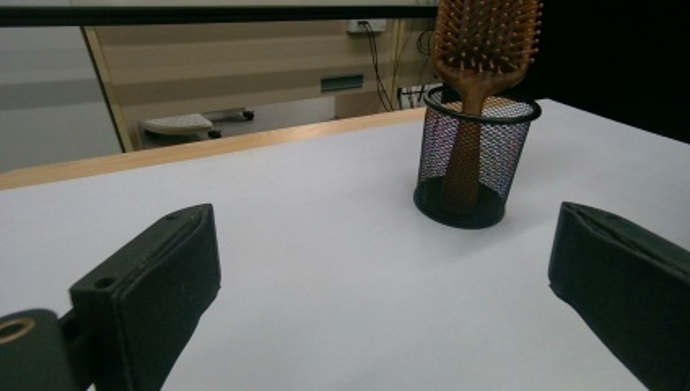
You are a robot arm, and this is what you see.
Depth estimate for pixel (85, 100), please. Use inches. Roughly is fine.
I'd say 45in.

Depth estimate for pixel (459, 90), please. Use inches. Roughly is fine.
I'd say 12in.

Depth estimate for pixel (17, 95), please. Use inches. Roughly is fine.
I'd say 41in.

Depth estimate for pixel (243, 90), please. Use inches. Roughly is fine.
I'd say 55in.

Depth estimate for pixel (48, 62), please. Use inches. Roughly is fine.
I'd say 41in.

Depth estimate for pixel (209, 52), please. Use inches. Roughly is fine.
I'd say 50in.

